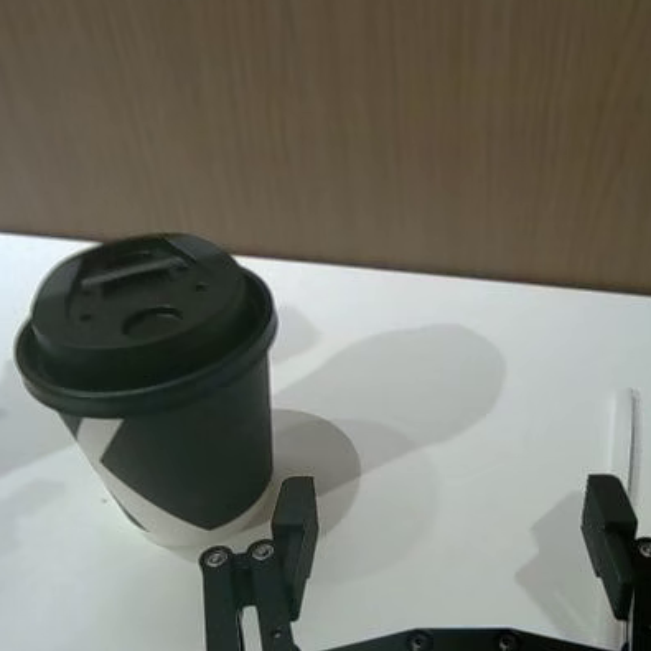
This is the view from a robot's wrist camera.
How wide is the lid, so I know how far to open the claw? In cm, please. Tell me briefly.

About 8.8 centimeters across.

